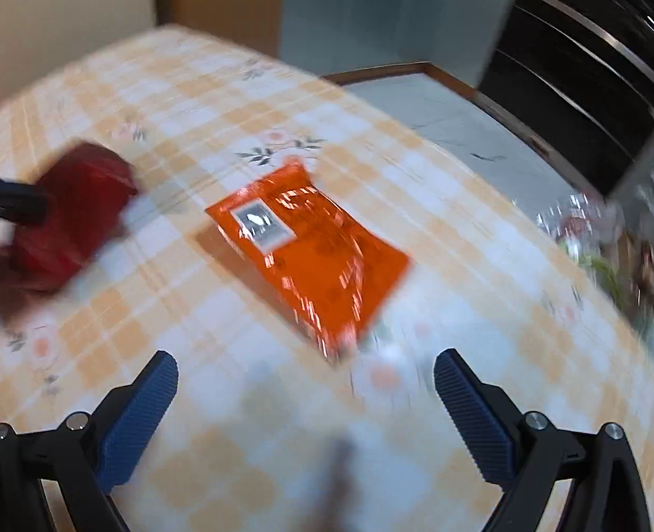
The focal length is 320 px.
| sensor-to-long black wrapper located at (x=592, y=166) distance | not in frame |
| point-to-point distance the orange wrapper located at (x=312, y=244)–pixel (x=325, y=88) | 23.0 centimeters |
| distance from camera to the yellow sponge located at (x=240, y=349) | not visible |
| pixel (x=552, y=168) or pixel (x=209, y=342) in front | pixel (x=209, y=342) |
